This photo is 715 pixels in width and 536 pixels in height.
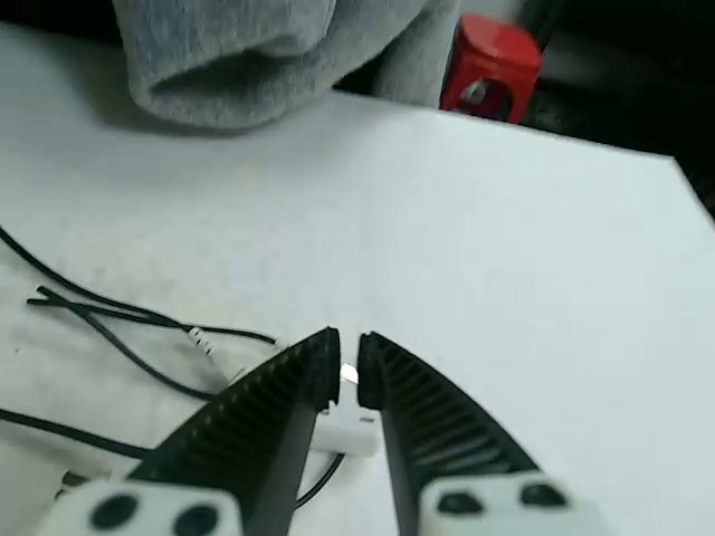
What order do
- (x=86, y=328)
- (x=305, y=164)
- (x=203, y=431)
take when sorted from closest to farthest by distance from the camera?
(x=203, y=431), (x=86, y=328), (x=305, y=164)

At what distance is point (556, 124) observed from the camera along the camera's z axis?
1350 mm

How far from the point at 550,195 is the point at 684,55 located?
4.155 ft

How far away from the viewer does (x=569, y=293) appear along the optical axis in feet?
1.23

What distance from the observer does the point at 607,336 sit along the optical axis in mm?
356

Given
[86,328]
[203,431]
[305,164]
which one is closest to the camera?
[203,431]

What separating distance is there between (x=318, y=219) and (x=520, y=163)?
0.721ft

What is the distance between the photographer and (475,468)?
0.08 m

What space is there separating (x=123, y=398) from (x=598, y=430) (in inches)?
10.61

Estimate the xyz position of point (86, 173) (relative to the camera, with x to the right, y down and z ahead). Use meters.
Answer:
(-0.176, -0.059, 0.339)

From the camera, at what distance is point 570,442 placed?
295 millimetres

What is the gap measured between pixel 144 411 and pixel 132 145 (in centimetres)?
20.4

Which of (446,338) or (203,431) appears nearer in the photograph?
(203,431)

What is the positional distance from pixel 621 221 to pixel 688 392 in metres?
0.17

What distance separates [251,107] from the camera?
38.5cm

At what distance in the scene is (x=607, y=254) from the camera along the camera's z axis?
0.42 m

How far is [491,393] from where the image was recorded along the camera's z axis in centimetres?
30.3

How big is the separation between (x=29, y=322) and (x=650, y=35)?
1.55 meters

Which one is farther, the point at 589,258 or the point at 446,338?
the point at 589,258

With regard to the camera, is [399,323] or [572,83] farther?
[572,83]

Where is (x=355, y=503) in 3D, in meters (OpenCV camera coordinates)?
(0.002, 0.116, 0.246)

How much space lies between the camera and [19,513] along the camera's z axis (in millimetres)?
209

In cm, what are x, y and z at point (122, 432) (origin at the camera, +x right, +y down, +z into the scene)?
(-10.8, 8.1, 24.1)
